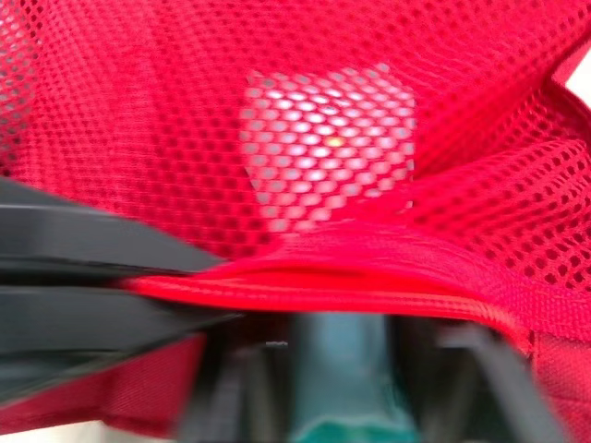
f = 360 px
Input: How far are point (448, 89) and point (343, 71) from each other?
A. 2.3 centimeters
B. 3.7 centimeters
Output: B
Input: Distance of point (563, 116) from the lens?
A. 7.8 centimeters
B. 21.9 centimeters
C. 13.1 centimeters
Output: C
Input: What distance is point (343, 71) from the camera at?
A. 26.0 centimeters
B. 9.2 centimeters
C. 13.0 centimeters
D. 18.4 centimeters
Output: C
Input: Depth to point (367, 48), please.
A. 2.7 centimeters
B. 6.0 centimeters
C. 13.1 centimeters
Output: C
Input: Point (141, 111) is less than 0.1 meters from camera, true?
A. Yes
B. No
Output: B
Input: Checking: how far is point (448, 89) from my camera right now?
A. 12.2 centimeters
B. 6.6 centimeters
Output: A
